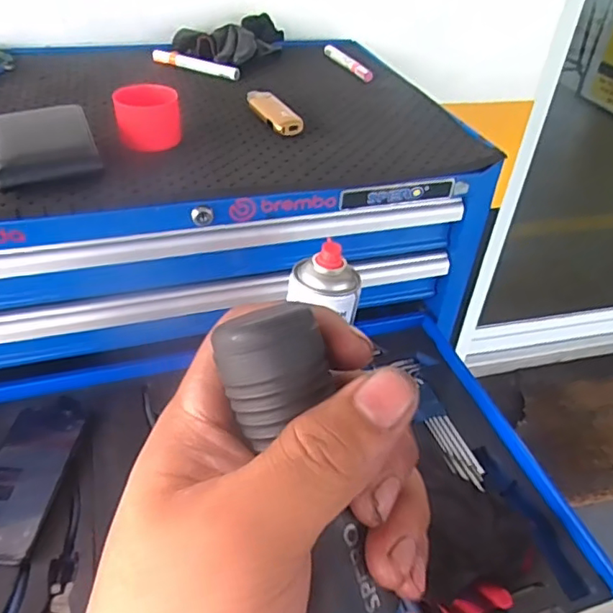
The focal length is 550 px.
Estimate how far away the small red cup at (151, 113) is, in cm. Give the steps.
Edges: (114, 118), (181, 118)
Actual size across the line of sight ≈ 7.0 cm
Apparent size = 181 − 114 = 67 px
Depth = focal length × actual size / apparent size = 550 × 7.0 / 67 = 57.5 cm
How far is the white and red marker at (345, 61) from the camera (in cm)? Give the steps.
Edges: (324, 46), (372, 80)
Actual size across the line of sight ≈ 8.7 cm
Apparent size = √((372 − 324)² + (80 − 46)²) = 59 px
Depth = focal length × actual size / apparent size = 550 × 8.7 / 59 = 81.1 cm
